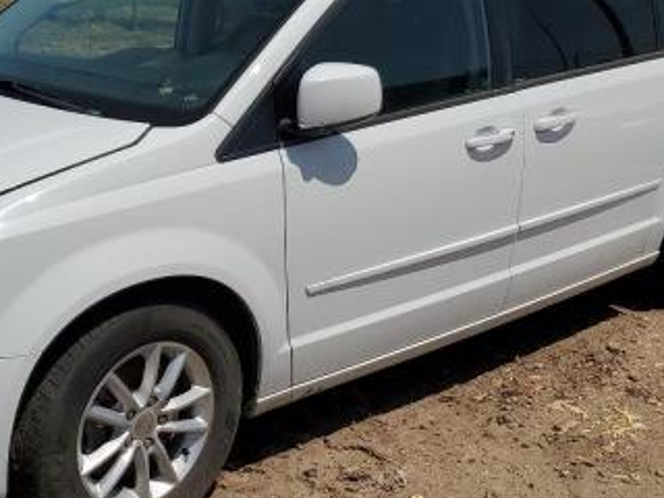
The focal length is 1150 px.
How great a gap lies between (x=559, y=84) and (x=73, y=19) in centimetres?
186

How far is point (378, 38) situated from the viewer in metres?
3.86

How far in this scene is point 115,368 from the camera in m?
3.20

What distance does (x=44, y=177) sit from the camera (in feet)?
9.99

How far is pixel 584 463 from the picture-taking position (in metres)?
4.19

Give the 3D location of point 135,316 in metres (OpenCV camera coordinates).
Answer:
(-0.55, 0.19, 3.18)

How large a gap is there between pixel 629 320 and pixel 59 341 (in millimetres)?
3352

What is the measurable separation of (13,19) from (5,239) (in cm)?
183

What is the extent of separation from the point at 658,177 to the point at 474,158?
138 centimetres

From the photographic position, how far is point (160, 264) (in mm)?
3183

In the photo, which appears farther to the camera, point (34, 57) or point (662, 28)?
point (662, 28)

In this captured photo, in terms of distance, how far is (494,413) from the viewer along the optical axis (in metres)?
4.56

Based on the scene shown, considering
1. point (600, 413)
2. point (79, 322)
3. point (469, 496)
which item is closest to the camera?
point (79, 322)

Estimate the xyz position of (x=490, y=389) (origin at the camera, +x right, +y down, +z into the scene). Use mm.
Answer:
(642, 571, 4794)

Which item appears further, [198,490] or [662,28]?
[662,28]

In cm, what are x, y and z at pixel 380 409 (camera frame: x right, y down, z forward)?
(19, 63, 454)

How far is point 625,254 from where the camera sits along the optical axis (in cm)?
513

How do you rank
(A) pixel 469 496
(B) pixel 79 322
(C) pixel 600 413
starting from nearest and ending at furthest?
(B) pixel 79 322 < (A) pixel 469 496 < (C) pixel 600 413

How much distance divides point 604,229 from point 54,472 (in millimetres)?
2712

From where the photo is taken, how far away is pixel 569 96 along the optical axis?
4.49 meters

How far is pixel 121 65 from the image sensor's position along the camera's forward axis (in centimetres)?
382

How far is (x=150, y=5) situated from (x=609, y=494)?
2.37 m

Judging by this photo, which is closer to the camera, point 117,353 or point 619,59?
point 117,353
